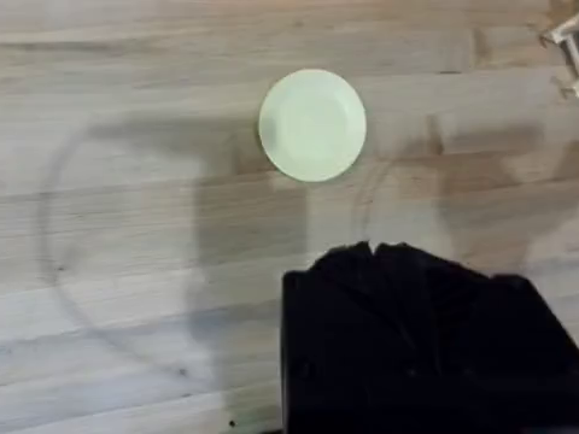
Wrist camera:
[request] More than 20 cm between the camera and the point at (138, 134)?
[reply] yes
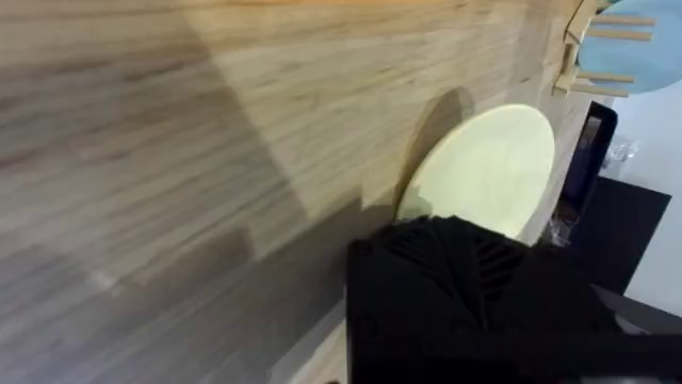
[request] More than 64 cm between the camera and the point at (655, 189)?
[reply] yes
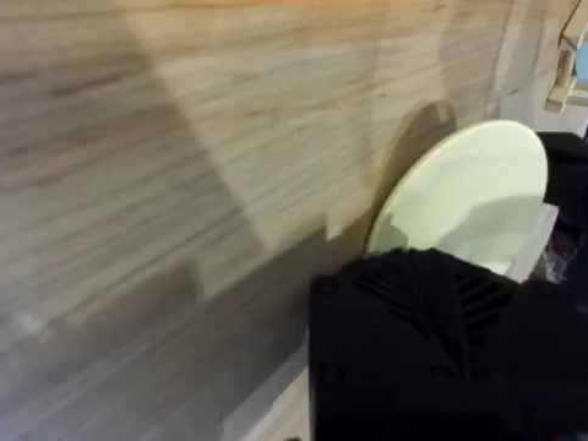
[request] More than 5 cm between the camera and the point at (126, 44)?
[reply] yes
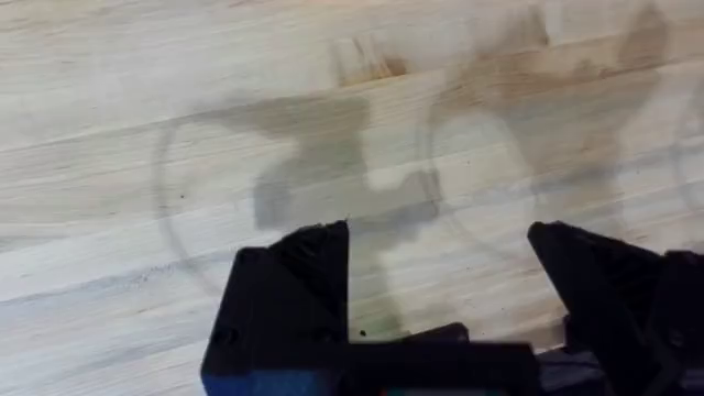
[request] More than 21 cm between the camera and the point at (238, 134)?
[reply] yes
